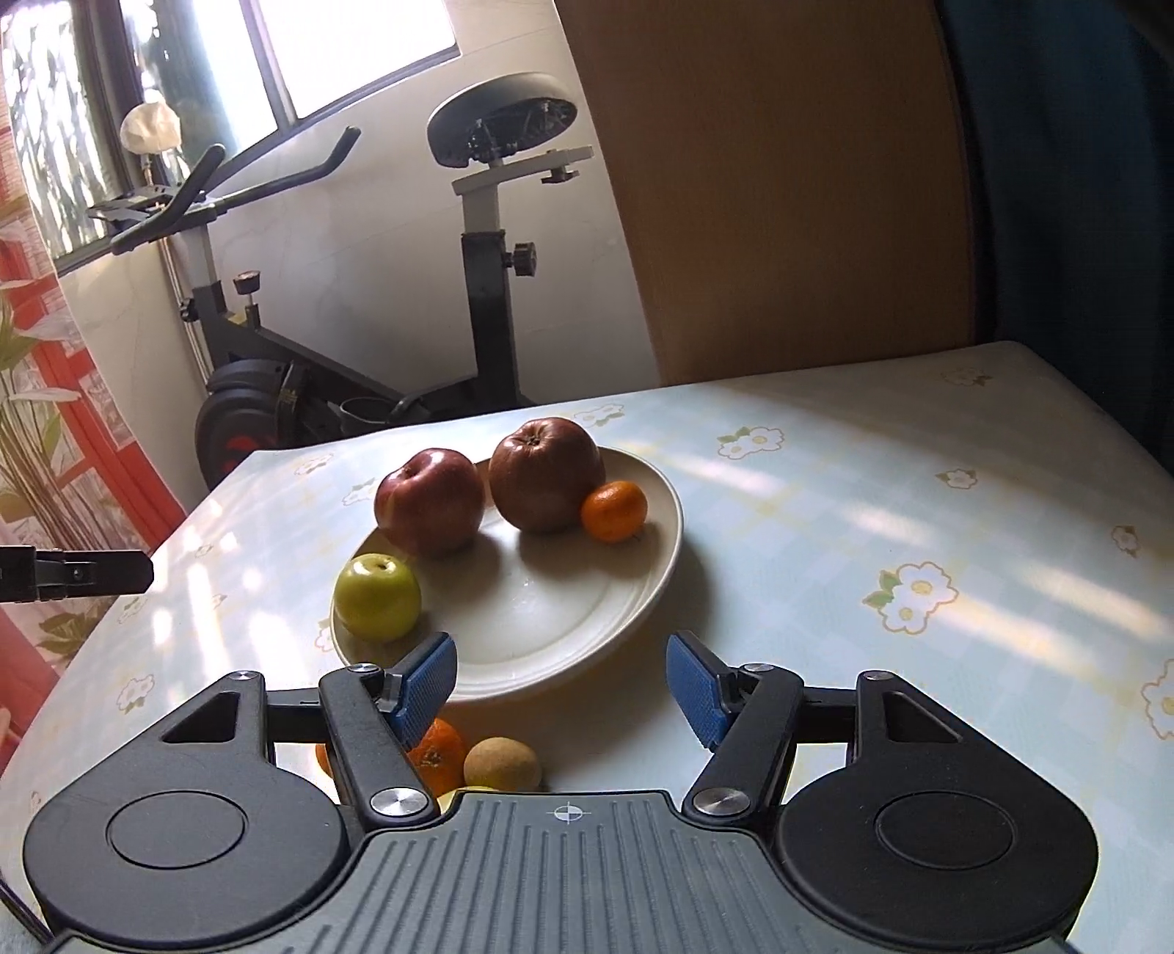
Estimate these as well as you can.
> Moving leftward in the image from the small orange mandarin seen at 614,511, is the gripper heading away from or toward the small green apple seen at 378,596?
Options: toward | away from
toward
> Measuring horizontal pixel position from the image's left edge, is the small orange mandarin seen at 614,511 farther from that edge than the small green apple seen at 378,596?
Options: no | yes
yes
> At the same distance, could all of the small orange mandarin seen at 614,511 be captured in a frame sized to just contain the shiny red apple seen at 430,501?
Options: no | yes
yes
